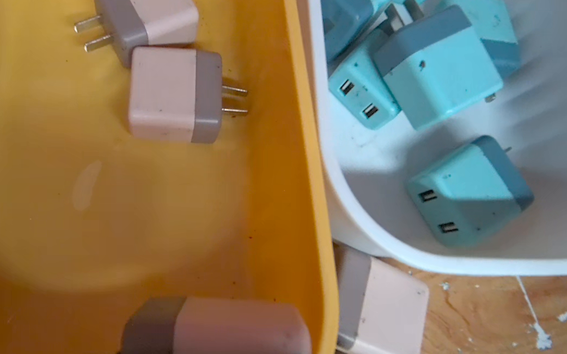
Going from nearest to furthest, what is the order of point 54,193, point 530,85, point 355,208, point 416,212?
point 355,208 < point 54,193 < point 416,212 < point 530,85

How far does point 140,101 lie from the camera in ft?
0.538

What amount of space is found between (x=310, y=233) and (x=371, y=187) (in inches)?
3.57

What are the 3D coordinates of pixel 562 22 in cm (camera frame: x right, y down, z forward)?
(14.8, -8.0, 23.4)

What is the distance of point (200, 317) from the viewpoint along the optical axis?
0.237ft

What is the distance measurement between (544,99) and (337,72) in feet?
0.390

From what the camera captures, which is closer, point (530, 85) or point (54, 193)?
point (54, 193)

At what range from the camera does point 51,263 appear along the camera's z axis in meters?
0.158

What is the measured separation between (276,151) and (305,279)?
5.4 centimetres

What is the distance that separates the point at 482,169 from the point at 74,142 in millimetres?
212

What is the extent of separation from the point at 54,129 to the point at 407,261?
17.3cm

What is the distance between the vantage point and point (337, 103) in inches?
9.01

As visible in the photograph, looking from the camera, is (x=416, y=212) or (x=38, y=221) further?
(x=416, y=212)

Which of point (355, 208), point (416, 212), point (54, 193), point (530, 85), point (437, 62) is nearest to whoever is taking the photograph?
point (355, 208)

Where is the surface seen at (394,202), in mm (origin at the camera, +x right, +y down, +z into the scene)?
(59, 13, 222)

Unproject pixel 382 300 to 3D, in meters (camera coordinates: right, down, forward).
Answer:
(0.042, 0.052, 0.180)

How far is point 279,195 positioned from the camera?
0.544 ft

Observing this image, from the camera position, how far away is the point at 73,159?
172 millimetres

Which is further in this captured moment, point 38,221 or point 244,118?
point 244,118

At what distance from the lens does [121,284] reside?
165 mm

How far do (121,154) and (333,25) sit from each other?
0.132m

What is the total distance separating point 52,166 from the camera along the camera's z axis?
6.61 inches

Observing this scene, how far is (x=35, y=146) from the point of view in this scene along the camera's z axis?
0.550ft
